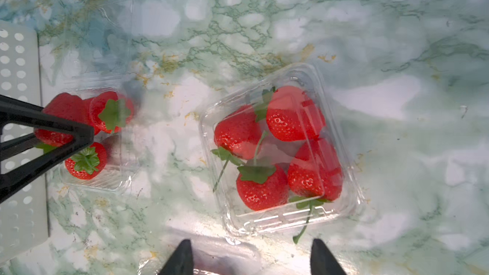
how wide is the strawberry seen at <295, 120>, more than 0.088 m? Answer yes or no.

No

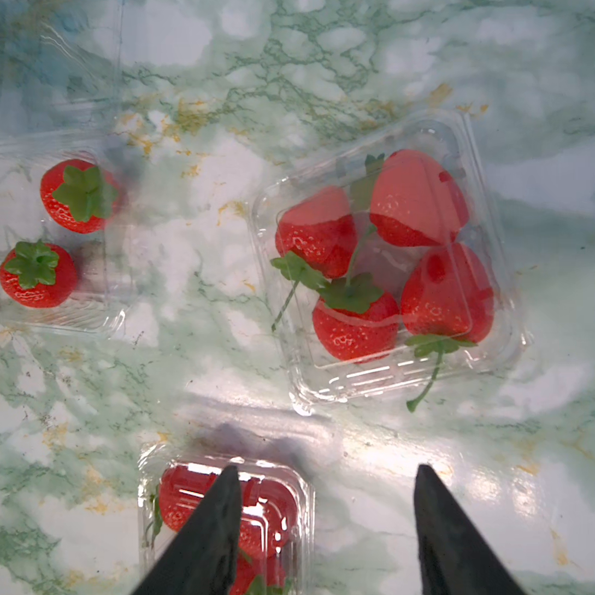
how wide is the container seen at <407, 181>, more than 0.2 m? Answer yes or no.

No

